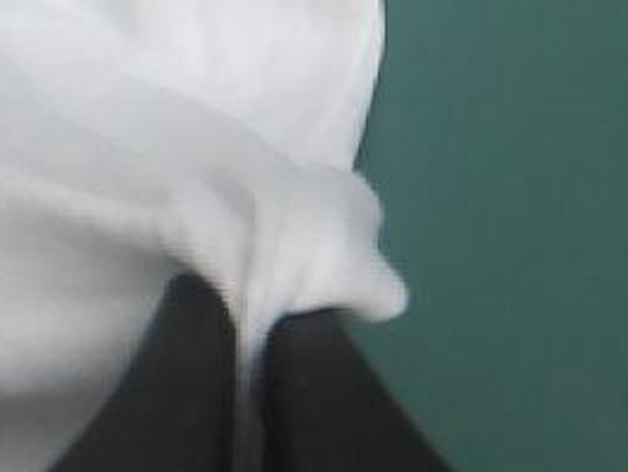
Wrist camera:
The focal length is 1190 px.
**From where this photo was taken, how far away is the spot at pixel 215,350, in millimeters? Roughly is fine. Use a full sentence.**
Looking through the camera, the spot at pixel 215,350 is about 103 mm away.

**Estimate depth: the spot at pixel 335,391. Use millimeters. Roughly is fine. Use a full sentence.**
The scene depth at the spot at pixel 335,391 is 97 mm.

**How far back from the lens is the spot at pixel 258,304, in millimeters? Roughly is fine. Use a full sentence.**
The spot at pixel 258,304 lies at roughly 112 mm from the camera.

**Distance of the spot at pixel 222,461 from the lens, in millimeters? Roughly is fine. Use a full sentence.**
As far as I can tell, the spot at pixel 222,461 is 96 mm from the camera.

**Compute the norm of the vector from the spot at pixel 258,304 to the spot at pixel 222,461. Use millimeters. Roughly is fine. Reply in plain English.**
Straight-line distance, the spot at pixel 258,304 to the spot at pixel 222,461: 19 mm.

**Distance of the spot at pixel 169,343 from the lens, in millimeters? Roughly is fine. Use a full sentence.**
In camera coordinates, the spot at pixel 169,343 has a depth of 103 mm.

